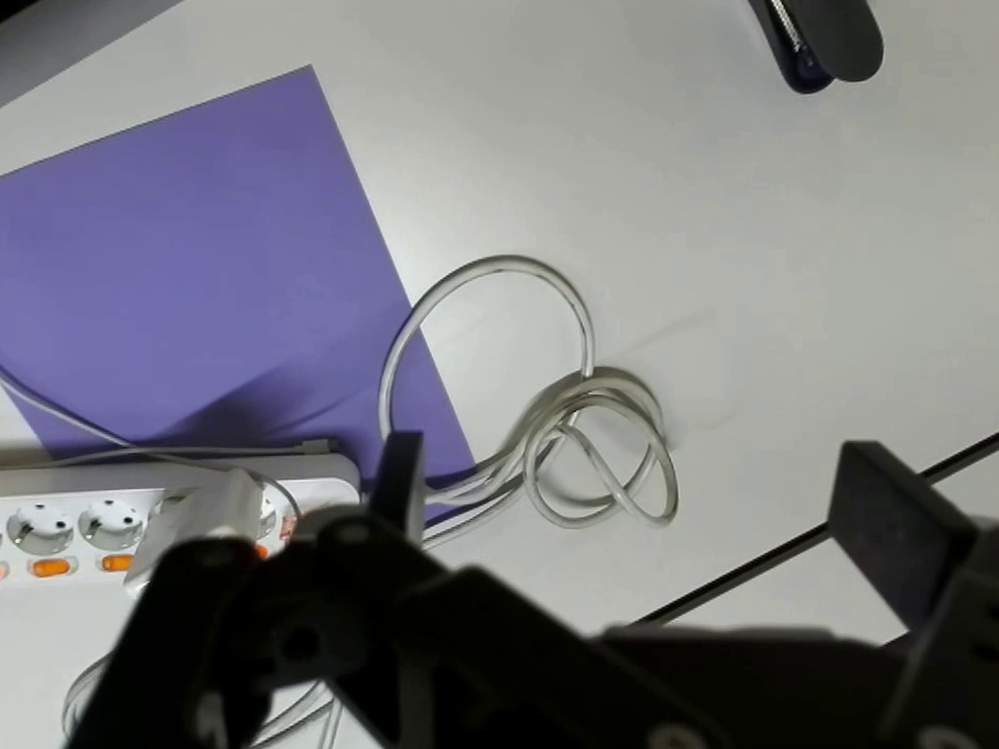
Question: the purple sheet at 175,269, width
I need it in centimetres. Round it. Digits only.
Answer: 25

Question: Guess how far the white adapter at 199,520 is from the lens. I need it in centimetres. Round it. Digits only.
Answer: 45

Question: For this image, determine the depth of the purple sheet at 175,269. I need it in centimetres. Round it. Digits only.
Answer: 48

